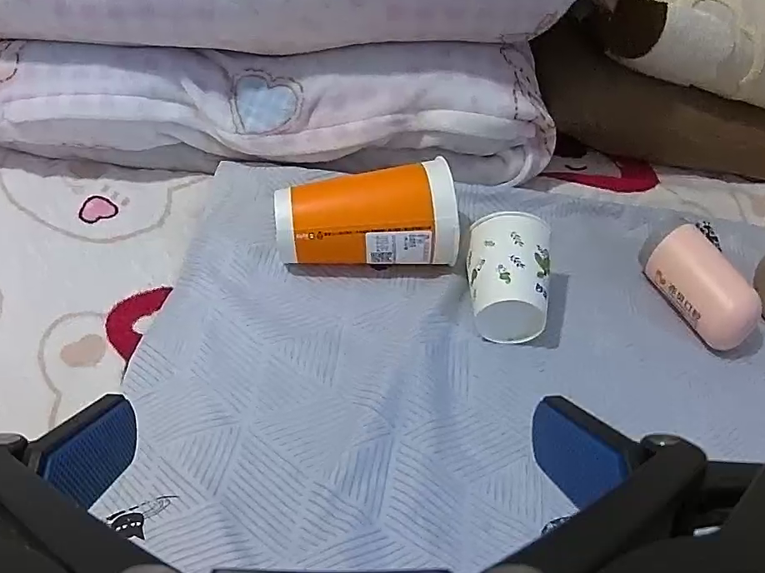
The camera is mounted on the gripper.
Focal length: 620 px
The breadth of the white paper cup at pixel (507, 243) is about 5.9 cm.
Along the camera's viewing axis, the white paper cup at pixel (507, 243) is 43.1 cm out.
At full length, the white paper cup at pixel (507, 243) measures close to 9.6 cm.
